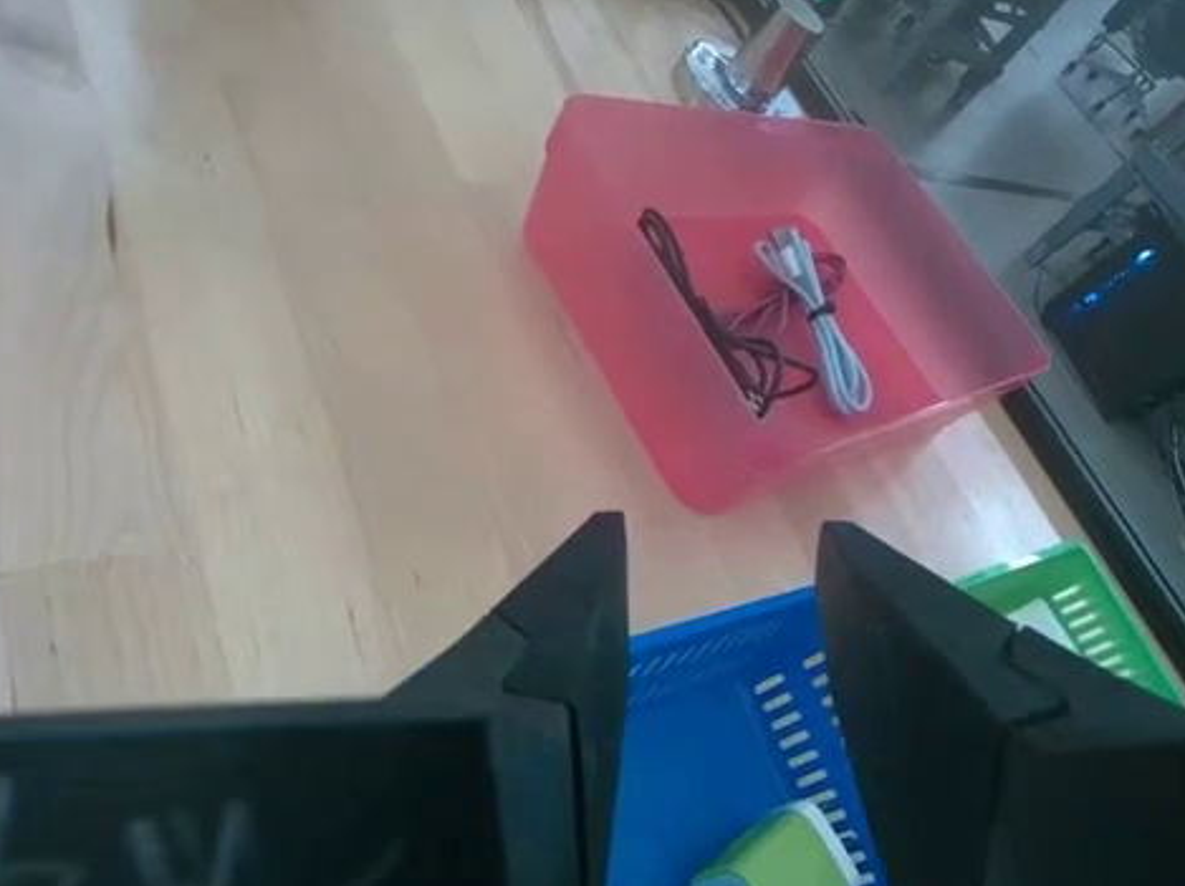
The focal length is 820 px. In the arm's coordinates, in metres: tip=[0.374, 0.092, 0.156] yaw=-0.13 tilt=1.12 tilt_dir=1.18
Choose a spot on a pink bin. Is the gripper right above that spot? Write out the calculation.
Pink bin: at (741, 175)
Spot straight below the gripper: (412, 859)
Offset right in the image: about 0.107 m
Offset up in the image: about 0.361 m
Image right, in the arm's axes = (cos(yaw), sin(yaw)) = (cos(-0.13), sin(-0.13)) = (0.992, -0.130)
Image up, in the arm's axes = (-sin(yaw), cos(yaw)) = (0.130, 0.992)
Move = offset right * image right + offset up * image up = 0.107 * (0.992, -0.130) + 0.361 * (0.130, 0.992) = (0.153, 0.344) m
Goal = tip + move = (0.374, 0.092) + (0.153, 0.344) = (0.527, 0.436) m
Length of the move = sqrt(0.153^2 + 0.344^2) = 0.376 m
Lined up (within 0.02 m)? 0.376 >= 0.02, so no
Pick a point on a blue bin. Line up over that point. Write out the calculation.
Blue bin: at (733, 745)
Spot straight below the gripper: (412, 859)
Offset right in the image: about 0.107 m
Offset up in the image: about 0.049 m
Image right, in the arm's axes = (cos(yaw), sin(yaw)) = (cos(-0.13), sin(-0.13)) = (0.992, -0.130)
Image up, in the arm's axes = (-sin(yaw), cos(yaw)) = (0.130, 0.992)
Move = offset right * image right + offset up * image up = 0.107 * (0.992, -0.130) + 0.049 * (0.130, 0.992) = (0.113, 0.035) m
Goal = tip + move = (0.374, 0.092) + (0.113, 0.035) = (0.487, 0.127) m
Length of the move = sqrt(0.113^2 + 0.035^2) = 0.118 m
Lined up to begin with (within 0.02 m)? 0.118 >= 0.02, so no
